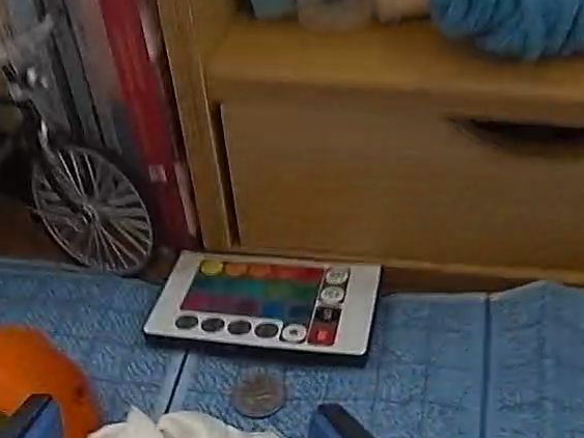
Q: Suppose the wrist-camera picture is spun 180 degrees. Of the remote or the coin near <258, 394>, which ends up closer to the image's bottom?
A: The remote.
Q: If this image loads line by line from the bottom up, which of the coin near <258, 394> or the remote appears on screen first?
A: The coin.
